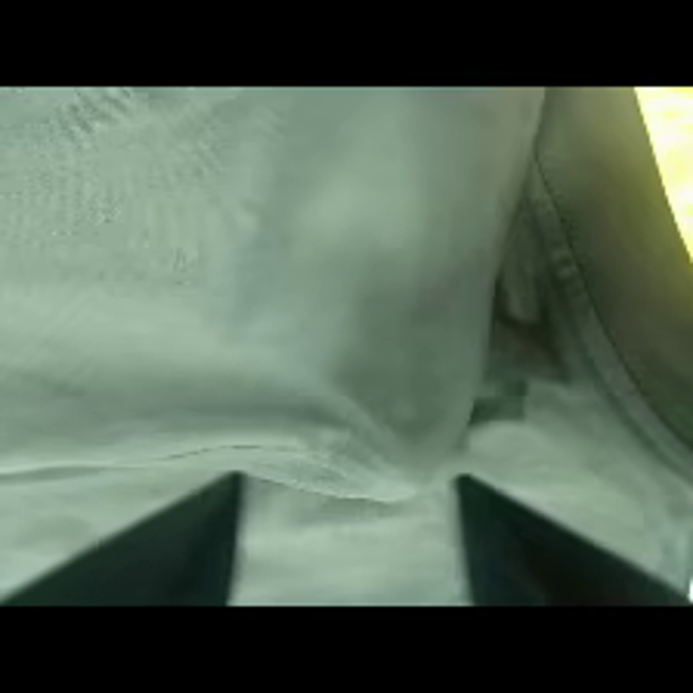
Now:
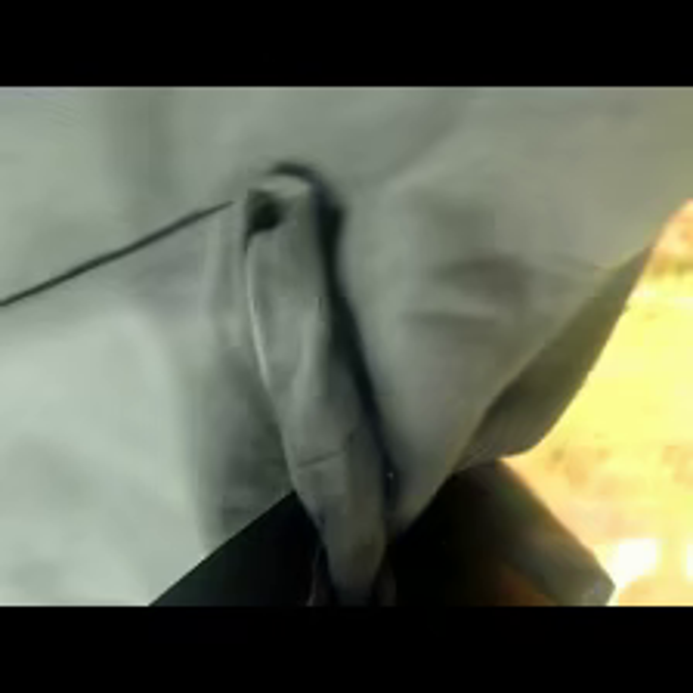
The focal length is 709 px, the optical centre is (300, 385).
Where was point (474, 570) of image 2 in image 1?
on the gripper
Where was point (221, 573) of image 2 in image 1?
on the gripper
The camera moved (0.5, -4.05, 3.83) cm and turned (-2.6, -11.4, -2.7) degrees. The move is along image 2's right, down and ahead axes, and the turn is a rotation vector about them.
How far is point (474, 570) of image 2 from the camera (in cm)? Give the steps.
Match in image 1: it moves with the camera, so can't triangulate
Estimated depth ≈ 11.1 cm
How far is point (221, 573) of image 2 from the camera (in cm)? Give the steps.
Match in image 1: it moves with the camera, so can't triangulate
Estimated depth ≈ 11.0 cm
